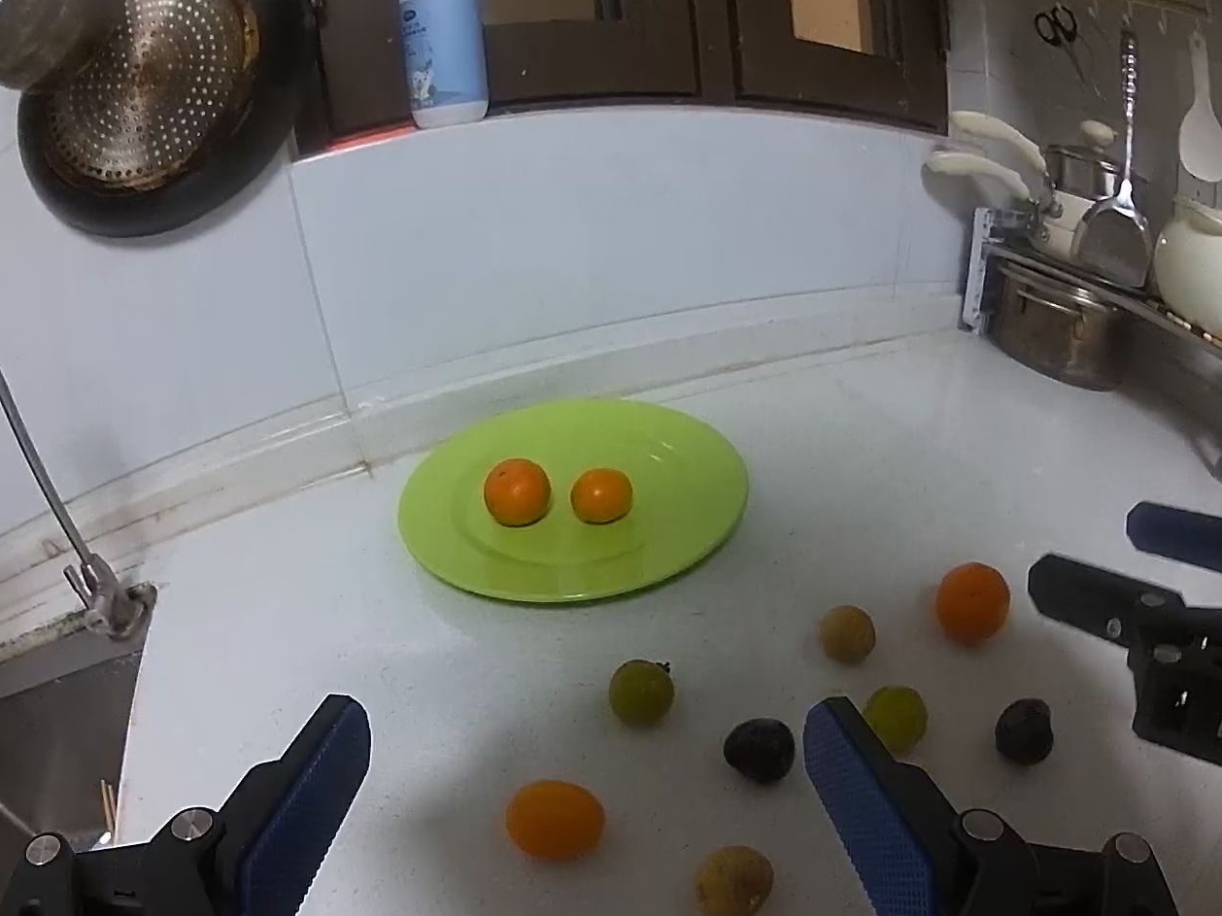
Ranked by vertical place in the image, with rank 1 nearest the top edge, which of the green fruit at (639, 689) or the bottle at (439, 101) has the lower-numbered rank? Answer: The bottle
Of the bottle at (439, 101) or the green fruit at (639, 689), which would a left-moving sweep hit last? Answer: The bottle
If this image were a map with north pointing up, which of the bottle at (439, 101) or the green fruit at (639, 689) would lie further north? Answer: The bottle
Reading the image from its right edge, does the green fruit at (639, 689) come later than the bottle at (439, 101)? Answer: No
